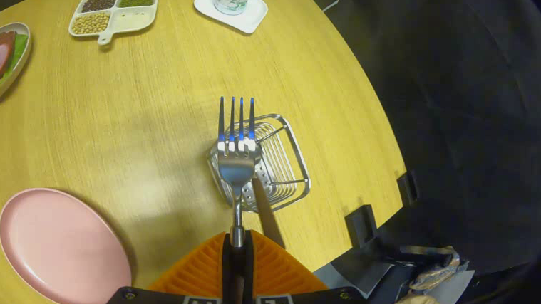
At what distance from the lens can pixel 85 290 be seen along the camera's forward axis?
6.86 inches

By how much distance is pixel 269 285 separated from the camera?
0.274 ft

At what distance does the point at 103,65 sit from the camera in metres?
0.27

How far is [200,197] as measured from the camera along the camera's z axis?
0.29m

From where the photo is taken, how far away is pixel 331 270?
954 millimetres

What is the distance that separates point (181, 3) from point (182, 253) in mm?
510

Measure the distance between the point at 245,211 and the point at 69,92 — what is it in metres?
0.33

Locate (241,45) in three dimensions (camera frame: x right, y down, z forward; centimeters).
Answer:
(-4.8, -22.3, 38.3)

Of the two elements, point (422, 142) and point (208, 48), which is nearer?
point (208, 48)

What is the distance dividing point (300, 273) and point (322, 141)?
12.68 inches

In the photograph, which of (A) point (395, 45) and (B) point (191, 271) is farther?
(A) point (395, 45)

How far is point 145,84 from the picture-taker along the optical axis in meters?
0.29

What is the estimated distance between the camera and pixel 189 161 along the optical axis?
0.29 metres

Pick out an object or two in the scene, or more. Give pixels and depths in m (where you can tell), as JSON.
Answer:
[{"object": "wire cutlery holder", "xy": [278, 164]}, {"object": "pink plate", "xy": [63, 248], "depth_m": 0.180}, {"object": "metal fork", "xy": [236, 153]}]

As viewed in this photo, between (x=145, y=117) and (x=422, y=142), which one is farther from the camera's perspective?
(x=422, y=142)

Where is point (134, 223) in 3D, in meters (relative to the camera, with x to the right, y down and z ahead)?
(-0.164, 0.104, 0.241)

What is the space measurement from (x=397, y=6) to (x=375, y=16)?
102mm

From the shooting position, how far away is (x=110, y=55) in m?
0.28
